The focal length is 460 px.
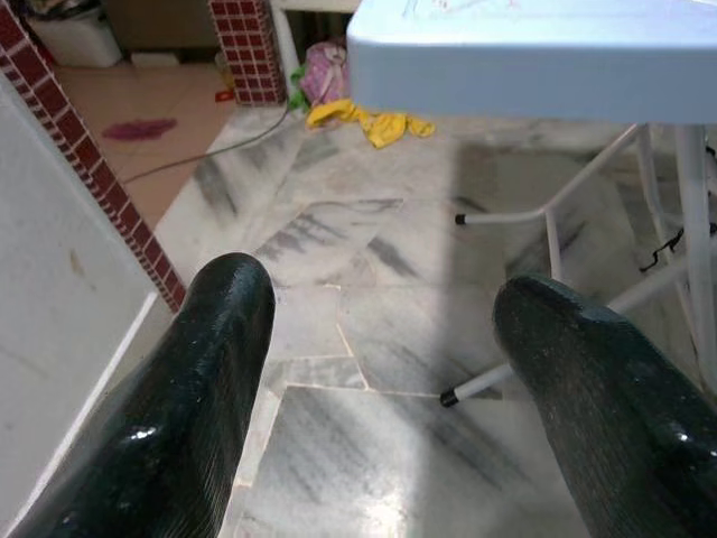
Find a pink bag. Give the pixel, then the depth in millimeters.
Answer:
(324, 83), 1455 millimeters

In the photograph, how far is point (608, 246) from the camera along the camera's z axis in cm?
103.2

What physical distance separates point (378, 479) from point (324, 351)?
0.896ft

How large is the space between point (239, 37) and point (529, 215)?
106.7 cm

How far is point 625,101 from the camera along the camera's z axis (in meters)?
0.241

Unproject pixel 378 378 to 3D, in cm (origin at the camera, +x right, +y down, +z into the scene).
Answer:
(2.8, 21.8, 89.9)

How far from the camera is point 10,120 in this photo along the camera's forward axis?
64.3 centimetres

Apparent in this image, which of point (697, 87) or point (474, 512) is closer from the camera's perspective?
point (697, 87)

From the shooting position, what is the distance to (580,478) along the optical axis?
0.243 feet

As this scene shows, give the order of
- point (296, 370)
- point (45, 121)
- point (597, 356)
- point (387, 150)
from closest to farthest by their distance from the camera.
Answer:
point (597, 356)
point (45, 121)
point (296, 370)
point (387, 150)

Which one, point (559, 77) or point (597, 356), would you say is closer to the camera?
point (597, 356)

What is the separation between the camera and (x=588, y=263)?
3.292 feet

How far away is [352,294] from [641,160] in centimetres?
64.1

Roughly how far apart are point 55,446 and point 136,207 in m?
0.442

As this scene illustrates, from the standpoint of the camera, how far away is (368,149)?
1371mm

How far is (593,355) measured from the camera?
7.1 centimetres

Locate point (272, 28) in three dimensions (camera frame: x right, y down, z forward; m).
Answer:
(-0.294, -0.775, 1.446)

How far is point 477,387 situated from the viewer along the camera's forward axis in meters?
0.829
